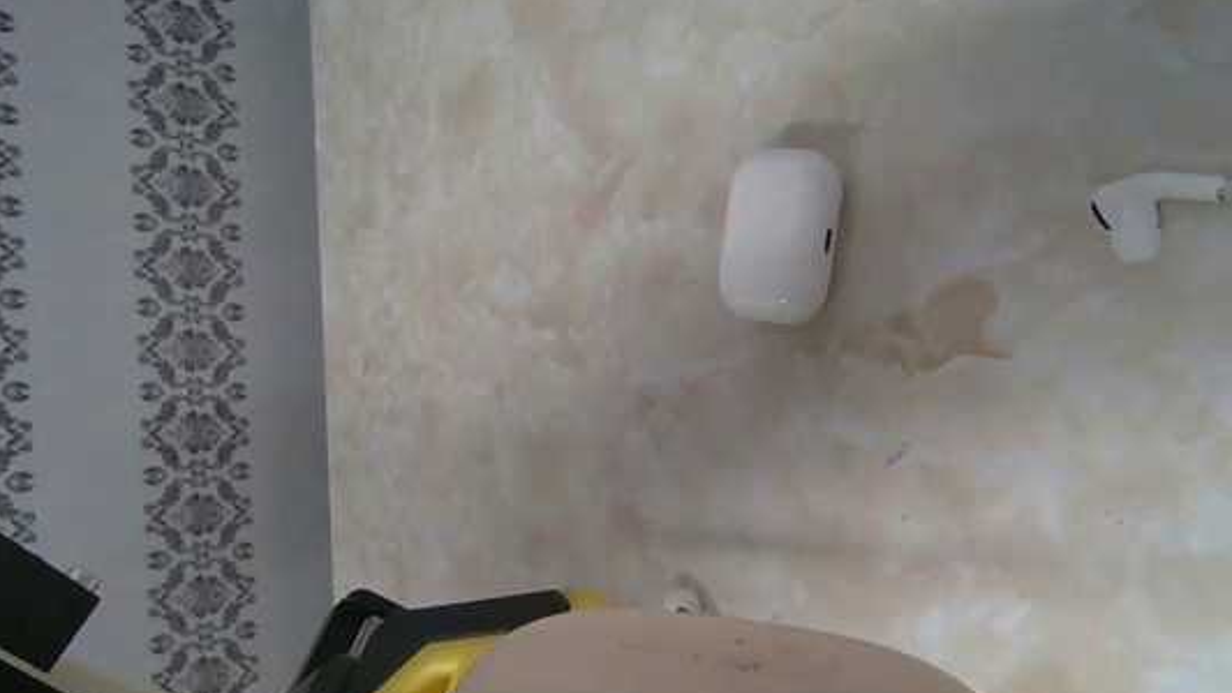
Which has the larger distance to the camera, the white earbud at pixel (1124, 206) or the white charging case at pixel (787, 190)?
the white charging case
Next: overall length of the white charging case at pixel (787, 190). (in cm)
5.9 cm
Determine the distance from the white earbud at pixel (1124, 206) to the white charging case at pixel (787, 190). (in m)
0.113 m
